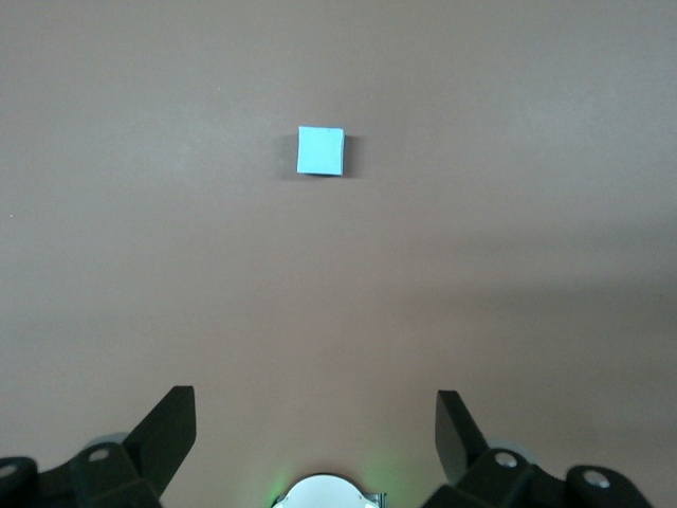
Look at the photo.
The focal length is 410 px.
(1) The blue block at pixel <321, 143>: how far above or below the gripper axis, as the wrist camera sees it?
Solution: 18.1 cm up
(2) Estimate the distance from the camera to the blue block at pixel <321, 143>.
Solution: 54.4 cm
